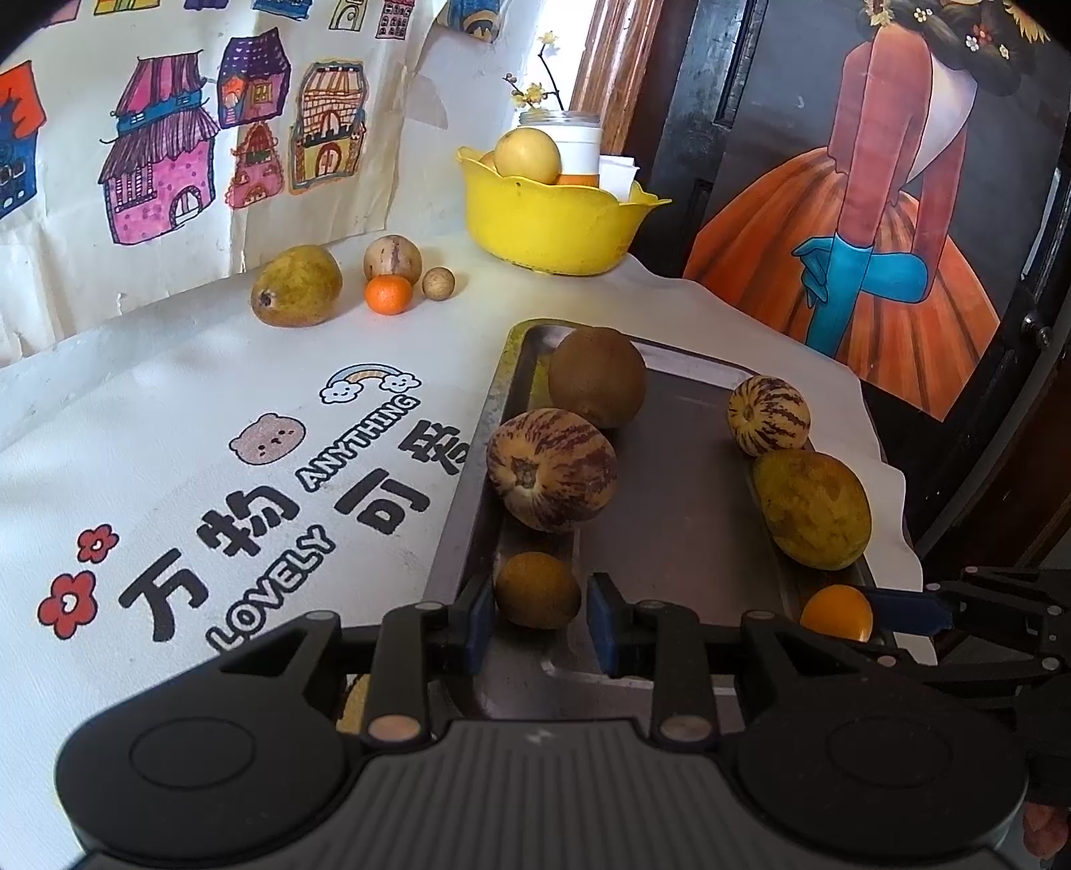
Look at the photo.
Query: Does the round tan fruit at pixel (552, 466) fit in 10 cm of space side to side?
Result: yep
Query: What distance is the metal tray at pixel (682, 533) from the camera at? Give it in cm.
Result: 23.0
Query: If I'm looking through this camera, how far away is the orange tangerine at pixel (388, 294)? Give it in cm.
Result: 32.7
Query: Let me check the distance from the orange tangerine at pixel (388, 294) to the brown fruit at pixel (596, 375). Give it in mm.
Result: 171
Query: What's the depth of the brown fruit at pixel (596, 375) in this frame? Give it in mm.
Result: 256
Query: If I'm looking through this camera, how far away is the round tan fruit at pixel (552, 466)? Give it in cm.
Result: 18.8
